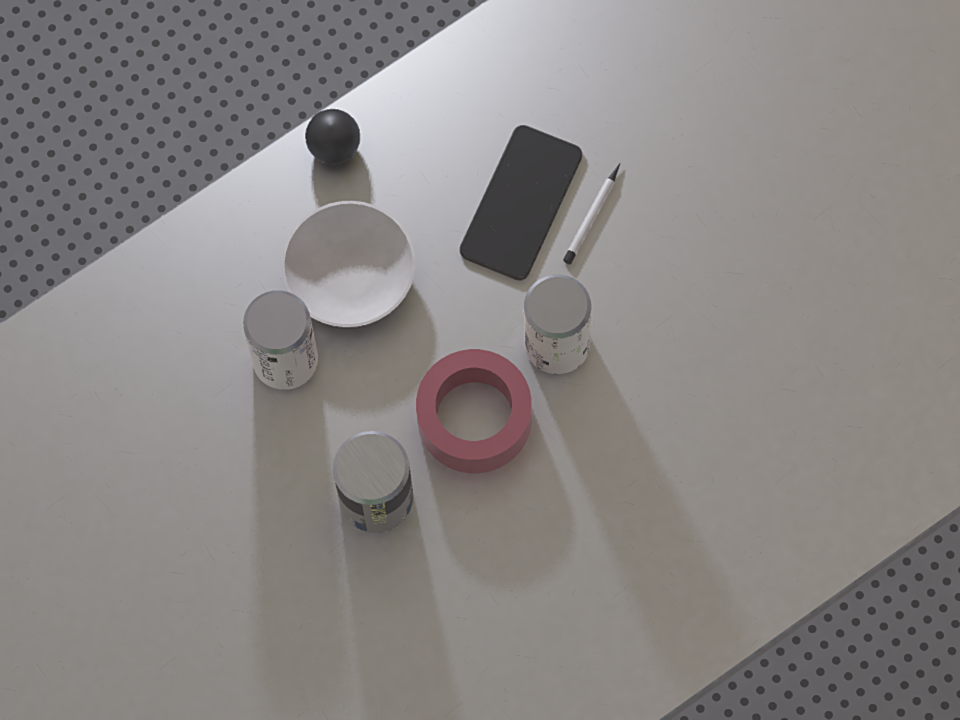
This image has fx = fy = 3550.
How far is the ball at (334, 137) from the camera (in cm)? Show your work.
Physical span ≈ 5.6 cm
Endpoints: (313, 116), (352, 155)
Span in the image = √((352 − 313)² + (155 − 116)²) = 55 px
Distance = focal length × physical span / span in the image = 3550 × 5.6 / 55 = 361.5 cm
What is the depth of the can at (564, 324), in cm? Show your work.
Physical span ≈ 6.4 cm
Endpoints: (524, 324), (590, 324)
Span in the image = 590 − 524 = 66 px
Distance = focal length × physical span / span in the image = 3550 × 6.4 / 66 = 344.2 cm
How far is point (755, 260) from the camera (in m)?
3.596
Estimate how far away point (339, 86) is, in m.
4.623
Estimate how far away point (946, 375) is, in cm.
355.4
